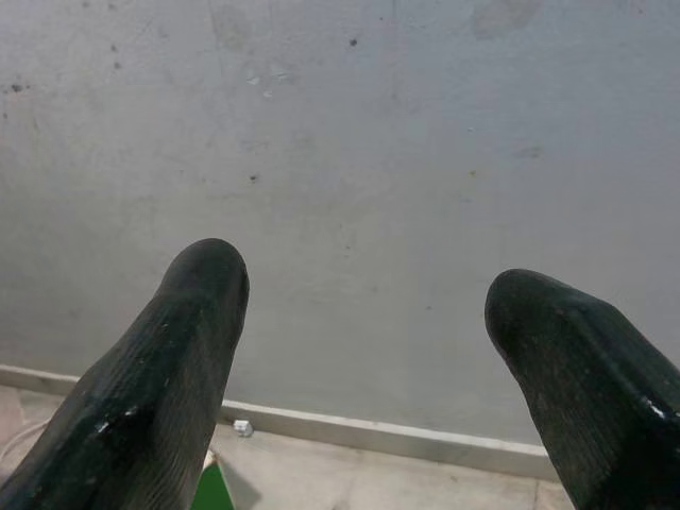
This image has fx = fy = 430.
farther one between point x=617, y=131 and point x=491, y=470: point x=491, y=470
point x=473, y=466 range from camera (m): 0.849
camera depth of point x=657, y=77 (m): 0.469
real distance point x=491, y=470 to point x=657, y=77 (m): 0.729
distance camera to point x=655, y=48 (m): 0.458
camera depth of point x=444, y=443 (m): 0.840
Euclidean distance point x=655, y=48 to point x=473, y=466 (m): 0.761
